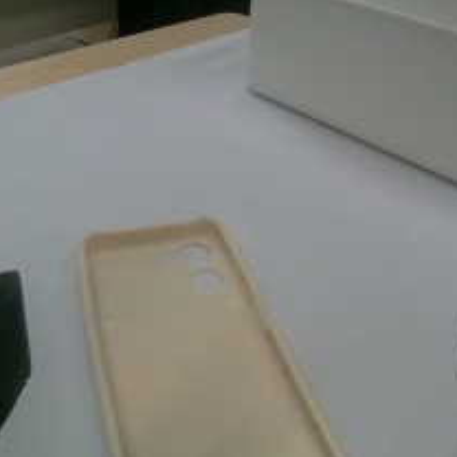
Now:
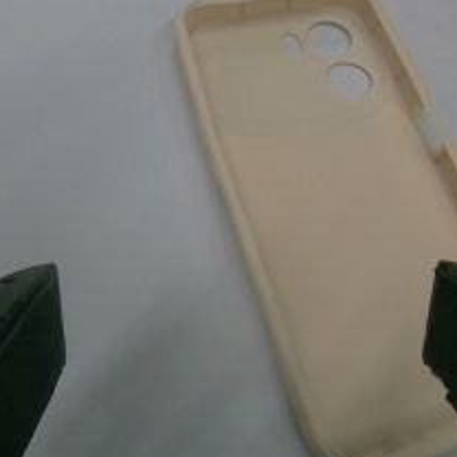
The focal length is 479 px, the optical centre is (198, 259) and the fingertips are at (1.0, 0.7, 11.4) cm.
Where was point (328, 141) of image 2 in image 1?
[185, 325]
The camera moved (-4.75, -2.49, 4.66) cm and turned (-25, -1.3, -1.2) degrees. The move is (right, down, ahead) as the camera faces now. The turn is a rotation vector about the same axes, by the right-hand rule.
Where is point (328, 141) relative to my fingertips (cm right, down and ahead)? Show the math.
Same point in image 1: (185, 325)
Lens distortion: small
Without the rotation = (185, 325) rotated by (25, 1.3, 1.2) degrees = (197, 111)
Disparity in x = 197 - 328 = -131 px
Pixels from centre = 197 - 198 = -1 px
Depth = (focal length * move right - pixels from centre * move ahead) / disparity = (479 * (-4.75) - (-1) * 4.66) / (-131) = (-2275.25 - (-4.66)) / (-131) = -2270.59 / (-131) = 17.3 cm
Right of the camera = (x - centre x) * depth / focal length = (328 - 198) * 17.3 / 479 = 4.7 cm
Down from the camera = (y - centre y) * depth / focal length = (141 - 259) * 17.3 / 479 = -4.3 cm
From the fingertips = (right, down, depth) - fingertips = (4.7, -4.3, 17.3) - (1.0, 0.7, 11.4) = (3.7, -5.0, 5.9) cm
Would closing now pinch that exact spot? no
